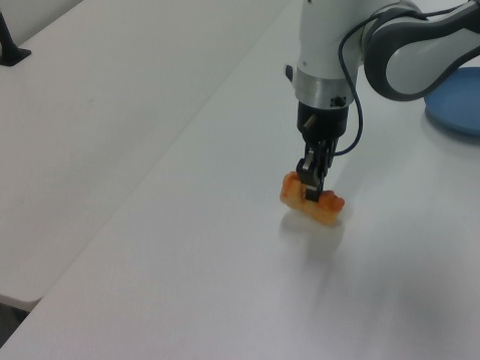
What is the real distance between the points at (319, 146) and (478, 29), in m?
0.285
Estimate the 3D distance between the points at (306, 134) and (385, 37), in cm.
21.5
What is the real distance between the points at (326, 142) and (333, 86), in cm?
11.9
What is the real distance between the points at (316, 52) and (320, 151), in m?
0.161
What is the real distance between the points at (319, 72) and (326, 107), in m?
0.053
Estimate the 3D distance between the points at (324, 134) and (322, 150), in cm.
3.9
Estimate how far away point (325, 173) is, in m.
0.959
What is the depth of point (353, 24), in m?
0.798
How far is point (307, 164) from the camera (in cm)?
88.7
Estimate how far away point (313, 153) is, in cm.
89.4
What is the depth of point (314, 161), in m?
0.905
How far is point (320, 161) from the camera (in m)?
0.916
